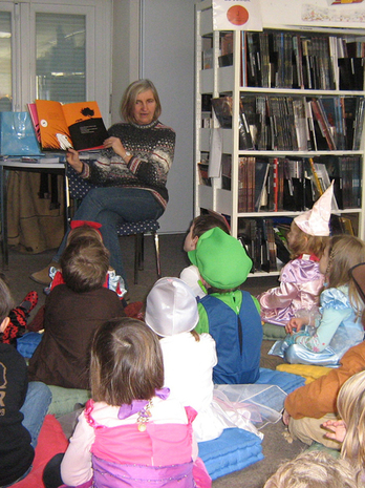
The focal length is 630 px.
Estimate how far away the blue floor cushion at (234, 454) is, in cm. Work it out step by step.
Edges: (204, 464), (259, 437)
Physical size ≈ 19.7 cm
Size in the image = sqrt((259 - 204)^2 + (464 - 437)^2) = 61 px
Distance = focal length * physical size / size in the image = 630 * 19.7 / 61 = 203.5 cm
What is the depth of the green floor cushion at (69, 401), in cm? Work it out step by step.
Edges: (51, 397), (89, 397)
Physical size ≈ 14.3 cm
Size in the image = 89 - 51 = 38 px
Distance = focal length * physical size / size in the image = 630 * 14.3 / 38 = 237.1 cm
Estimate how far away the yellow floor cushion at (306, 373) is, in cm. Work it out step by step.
Edges: (278, 365), (334, 368)
Physical size ≈ 24.3 cm
Size in the image = sqrt((334 - 278)^2 + (368 - 365)^2) = 56 px
Distance = focal length * physical size / size in the image = 630 * 24.3 / 56 = 273.4 cm
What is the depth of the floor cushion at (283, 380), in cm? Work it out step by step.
Edges: (259, 372), (304, 384)
Physical size ≈ 19.0 cm
Size in the image = sqrt((304 - 259)^2 + (384 - 372)^2) = 47 px
Distance = focal length * physical size / size in the image = 630 * 19.0 / 47 = 254.7 cm
